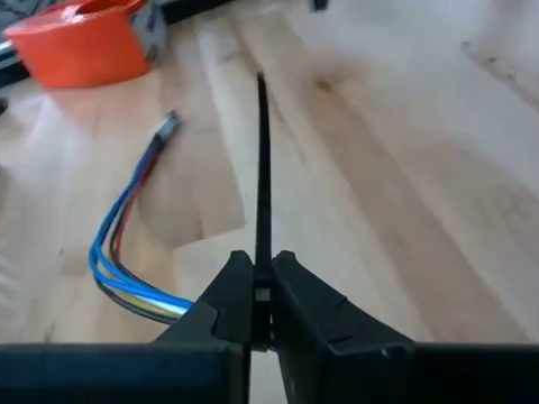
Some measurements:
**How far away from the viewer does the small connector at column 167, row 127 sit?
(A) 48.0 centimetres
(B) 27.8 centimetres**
B

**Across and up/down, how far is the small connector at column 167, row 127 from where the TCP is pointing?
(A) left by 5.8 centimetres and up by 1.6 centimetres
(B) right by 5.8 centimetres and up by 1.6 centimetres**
A

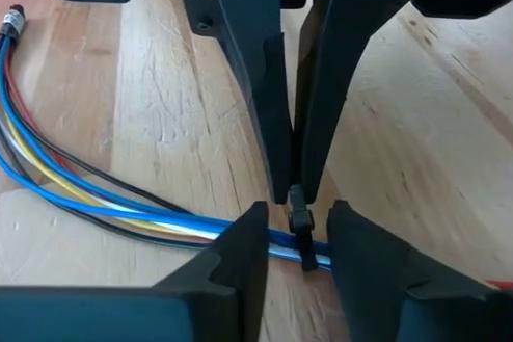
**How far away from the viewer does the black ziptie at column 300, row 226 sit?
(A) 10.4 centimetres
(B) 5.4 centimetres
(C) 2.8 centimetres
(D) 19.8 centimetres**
A

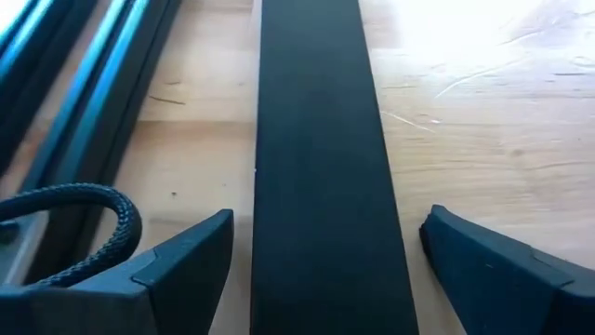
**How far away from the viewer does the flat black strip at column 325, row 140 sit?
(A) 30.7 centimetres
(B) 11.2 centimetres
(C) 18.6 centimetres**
B

